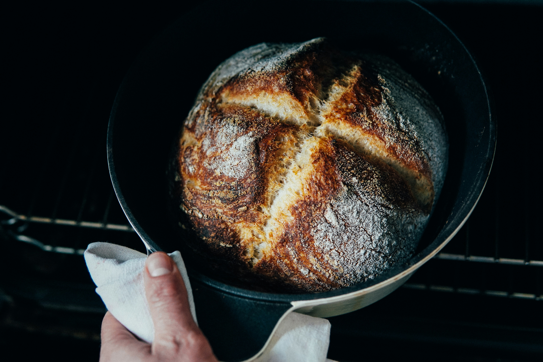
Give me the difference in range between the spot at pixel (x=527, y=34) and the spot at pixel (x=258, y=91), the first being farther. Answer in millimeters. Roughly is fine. Roughly 113 mm farther from the camera.
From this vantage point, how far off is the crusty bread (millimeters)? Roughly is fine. The depth is 384 mm.
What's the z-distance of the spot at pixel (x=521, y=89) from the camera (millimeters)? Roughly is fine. Approximately 525 mm.
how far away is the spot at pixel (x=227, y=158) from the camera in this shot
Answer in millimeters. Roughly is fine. 395 mm, roughly.
